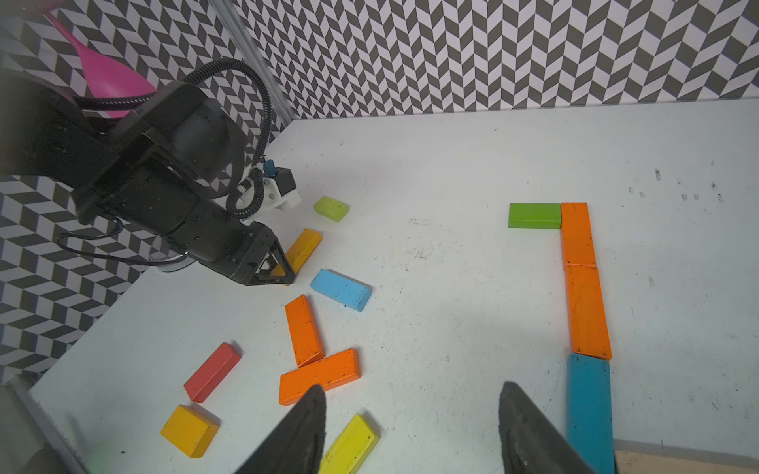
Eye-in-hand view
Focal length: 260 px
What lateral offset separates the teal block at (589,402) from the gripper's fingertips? Right by 14.8 centimeters.
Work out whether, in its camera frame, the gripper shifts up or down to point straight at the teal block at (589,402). Down.
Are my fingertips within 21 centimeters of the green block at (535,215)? No.
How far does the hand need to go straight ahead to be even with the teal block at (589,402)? About 7.6 centimeters.
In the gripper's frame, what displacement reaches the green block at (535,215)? Right by 16.5 centimeters, down by 2.7 centimeters, forward by 24.8 centimeters.
